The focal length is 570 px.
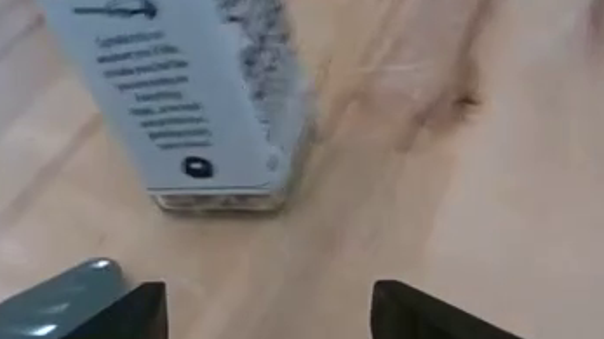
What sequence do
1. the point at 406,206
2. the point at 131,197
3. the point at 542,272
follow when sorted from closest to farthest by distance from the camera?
the point at 542,272 → the point at 406,206 → the point at 131,197

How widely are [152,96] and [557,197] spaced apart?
3.84 inches

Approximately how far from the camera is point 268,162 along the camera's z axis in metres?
0.144

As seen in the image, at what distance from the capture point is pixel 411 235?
143 millimetres

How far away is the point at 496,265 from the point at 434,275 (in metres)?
0.013

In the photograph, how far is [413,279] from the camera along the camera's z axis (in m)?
0.133

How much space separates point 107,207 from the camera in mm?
180

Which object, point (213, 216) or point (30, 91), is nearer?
point (213, 216)

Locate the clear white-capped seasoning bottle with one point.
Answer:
(161, 53)

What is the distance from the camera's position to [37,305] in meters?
0.139

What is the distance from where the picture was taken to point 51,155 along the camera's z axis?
21.2 centimetres

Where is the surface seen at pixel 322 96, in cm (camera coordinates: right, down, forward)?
(0.6, -2.4, 19.5)

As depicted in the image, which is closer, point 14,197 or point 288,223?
point 288,223

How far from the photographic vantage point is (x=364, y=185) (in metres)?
0.160

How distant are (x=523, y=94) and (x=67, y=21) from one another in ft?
0.404

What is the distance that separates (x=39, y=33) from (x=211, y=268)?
0.231 meters

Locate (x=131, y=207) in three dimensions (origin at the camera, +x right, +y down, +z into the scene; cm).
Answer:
(-5.5, 1.2, 17.7)

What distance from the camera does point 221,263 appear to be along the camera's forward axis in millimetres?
150
